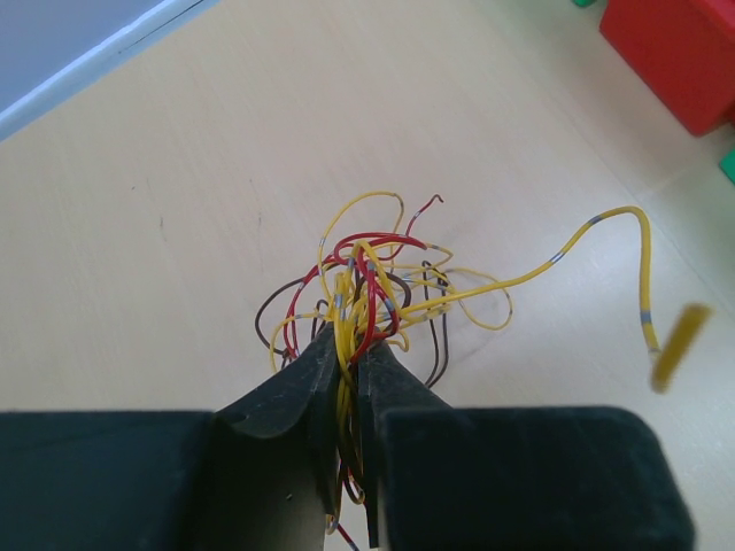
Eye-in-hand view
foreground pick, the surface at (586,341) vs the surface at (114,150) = surface at (586,341)
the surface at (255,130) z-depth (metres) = 0.338
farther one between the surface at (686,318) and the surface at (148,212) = surface at (148,212)
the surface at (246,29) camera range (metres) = 0.361
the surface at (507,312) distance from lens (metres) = 0.275
